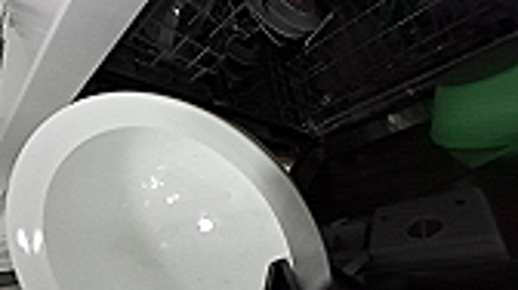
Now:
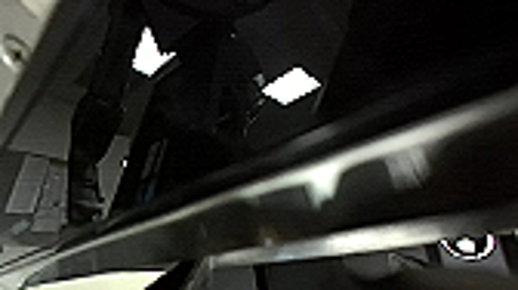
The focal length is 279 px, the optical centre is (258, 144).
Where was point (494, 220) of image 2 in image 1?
on the gripper
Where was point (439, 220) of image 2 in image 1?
out of view
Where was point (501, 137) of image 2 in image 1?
out of view
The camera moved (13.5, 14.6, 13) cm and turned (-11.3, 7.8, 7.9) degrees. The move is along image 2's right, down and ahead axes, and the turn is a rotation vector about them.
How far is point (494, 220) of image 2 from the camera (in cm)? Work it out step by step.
In image 1: it moves with the camera, so can't triangulate
Depth by eye ≈ 6.7 cm
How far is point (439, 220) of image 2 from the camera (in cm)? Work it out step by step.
In image 1: out of view, so can't triangulate
Depth by eye ≈ 7.1 cm
